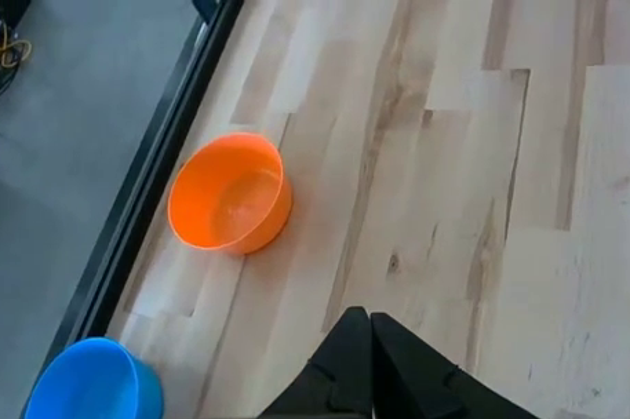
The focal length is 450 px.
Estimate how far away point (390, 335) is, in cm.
9.0
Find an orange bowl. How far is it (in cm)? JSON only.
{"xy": [230, 208], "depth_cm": 45.4}
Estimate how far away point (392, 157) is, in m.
0.41
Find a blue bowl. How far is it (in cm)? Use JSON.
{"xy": [95, 393], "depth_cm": 41.5}
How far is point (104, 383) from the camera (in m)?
0.41
